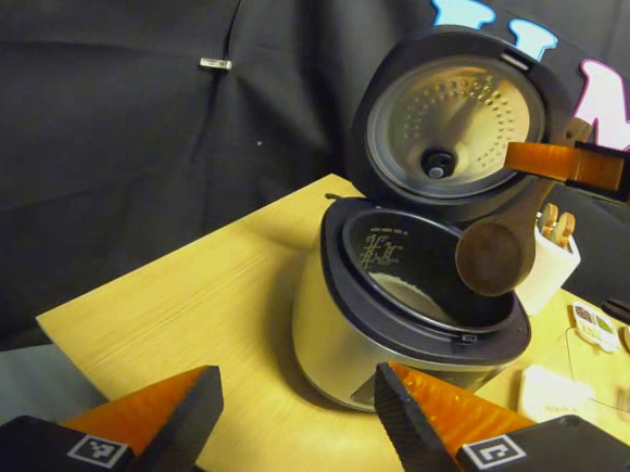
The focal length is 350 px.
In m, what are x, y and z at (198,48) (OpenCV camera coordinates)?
(-0.292, -0.532, 0.715)

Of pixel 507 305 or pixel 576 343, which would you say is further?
pixel 576 343

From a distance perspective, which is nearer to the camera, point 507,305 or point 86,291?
point 507,305

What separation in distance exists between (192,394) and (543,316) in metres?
0.704

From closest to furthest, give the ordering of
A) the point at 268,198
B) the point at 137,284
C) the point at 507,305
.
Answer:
the point at 507,305, the point at 137,284, the point at 268,198

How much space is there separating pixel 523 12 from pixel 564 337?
33.36 inches

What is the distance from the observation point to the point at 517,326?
285 millimetres

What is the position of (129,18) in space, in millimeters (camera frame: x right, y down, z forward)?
(-381, -502, 502)

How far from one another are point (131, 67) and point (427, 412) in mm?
808

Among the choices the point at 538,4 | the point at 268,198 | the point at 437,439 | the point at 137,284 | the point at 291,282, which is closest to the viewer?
the point at 437,439

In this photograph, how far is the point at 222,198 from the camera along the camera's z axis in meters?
0.977

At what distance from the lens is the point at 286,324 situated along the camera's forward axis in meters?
0.402

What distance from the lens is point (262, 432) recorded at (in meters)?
0.270

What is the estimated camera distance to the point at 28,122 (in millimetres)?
441

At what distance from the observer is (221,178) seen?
3.130ft

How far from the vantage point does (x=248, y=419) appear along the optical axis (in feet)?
0.911

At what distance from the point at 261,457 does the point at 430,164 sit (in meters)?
0.384

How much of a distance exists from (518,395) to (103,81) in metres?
0.965

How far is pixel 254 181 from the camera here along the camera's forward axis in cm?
97.7

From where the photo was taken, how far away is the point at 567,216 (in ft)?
1.729

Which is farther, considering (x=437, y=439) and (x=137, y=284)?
(x=137, y=284)

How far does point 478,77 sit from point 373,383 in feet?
1.084

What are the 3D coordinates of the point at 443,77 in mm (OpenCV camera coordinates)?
(128, -173, 289)
